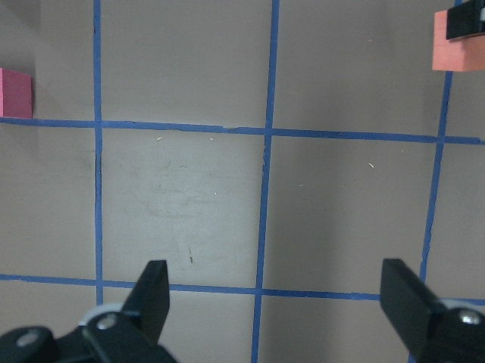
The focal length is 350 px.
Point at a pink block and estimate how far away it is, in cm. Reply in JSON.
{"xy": [16, 85], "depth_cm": 46.2}
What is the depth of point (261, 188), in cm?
50.9
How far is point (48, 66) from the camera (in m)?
0.489
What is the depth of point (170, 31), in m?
0.480
